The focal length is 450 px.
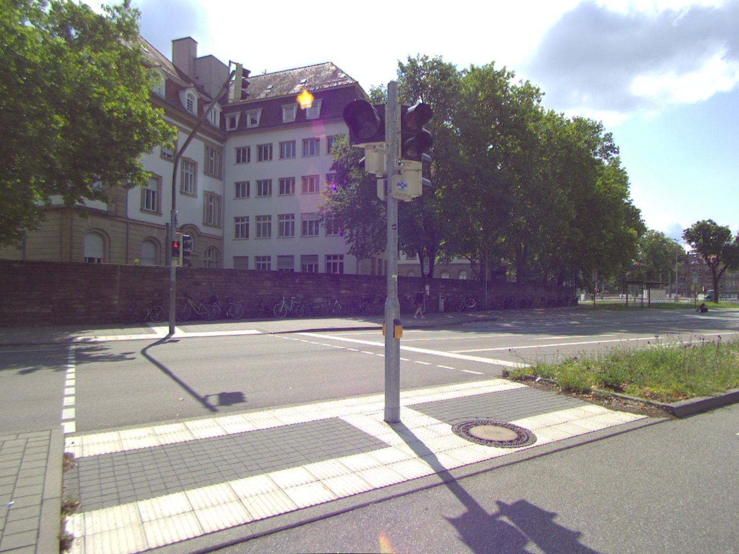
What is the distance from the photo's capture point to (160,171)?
34.6 metres

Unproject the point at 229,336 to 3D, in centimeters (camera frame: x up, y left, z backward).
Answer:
(-172, 420, -1340)

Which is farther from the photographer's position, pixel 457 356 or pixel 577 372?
pixel 457 356

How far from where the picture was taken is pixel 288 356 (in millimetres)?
9212

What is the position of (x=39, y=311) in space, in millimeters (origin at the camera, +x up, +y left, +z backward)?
(-1211, 12078, -16100)

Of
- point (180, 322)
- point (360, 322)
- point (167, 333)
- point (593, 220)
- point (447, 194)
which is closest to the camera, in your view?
point (167, 333)

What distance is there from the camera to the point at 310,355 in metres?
9.49

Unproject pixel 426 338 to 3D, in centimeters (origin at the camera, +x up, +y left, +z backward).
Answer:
(-173, -167, -1347)

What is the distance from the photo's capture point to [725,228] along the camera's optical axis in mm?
61140

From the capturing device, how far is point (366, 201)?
87.8 feet

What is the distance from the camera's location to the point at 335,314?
22.8m

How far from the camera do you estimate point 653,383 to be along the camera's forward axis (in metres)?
6.30

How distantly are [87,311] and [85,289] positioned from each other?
0.81 metres

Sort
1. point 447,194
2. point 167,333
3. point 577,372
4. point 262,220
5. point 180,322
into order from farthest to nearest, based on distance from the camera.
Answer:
point 262,220 → point 447,194 → point 180,322 → point 167,333 → point 577,372

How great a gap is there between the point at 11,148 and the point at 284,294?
12.8m

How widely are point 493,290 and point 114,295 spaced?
92.9 ft

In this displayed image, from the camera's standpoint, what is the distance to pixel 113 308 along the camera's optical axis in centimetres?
1773

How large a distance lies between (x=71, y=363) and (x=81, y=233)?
2444 centimetres

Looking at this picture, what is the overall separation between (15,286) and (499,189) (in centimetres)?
2394

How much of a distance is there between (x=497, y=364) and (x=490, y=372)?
963 millimetres

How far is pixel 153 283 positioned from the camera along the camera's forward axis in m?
18.6

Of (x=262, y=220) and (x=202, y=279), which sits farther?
(x=262, y=220)

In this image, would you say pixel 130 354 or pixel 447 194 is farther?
pixel 447 194
